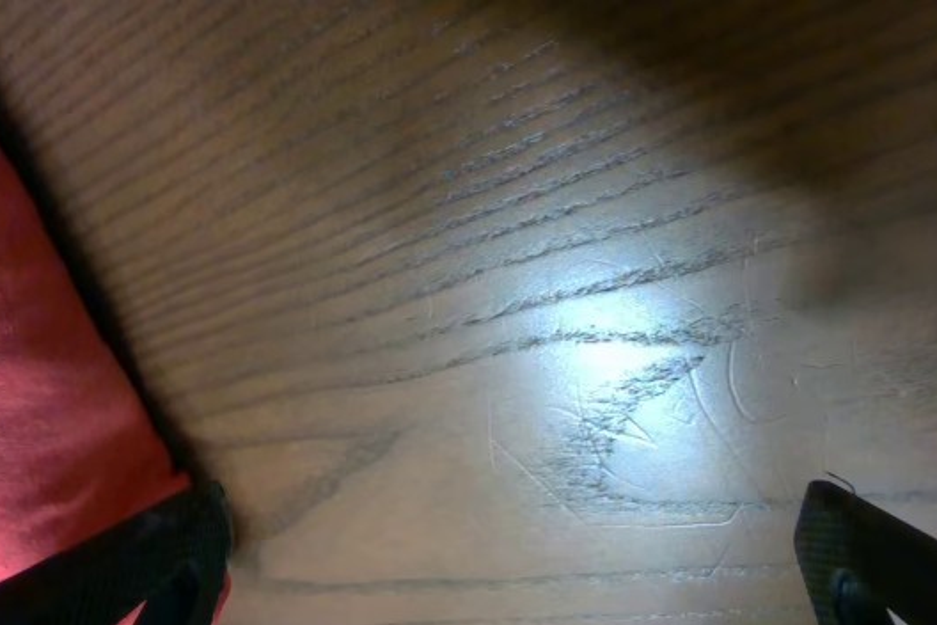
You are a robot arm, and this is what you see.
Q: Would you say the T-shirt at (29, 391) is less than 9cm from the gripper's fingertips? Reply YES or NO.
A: NO
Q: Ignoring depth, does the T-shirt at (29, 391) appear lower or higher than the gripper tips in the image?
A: higher
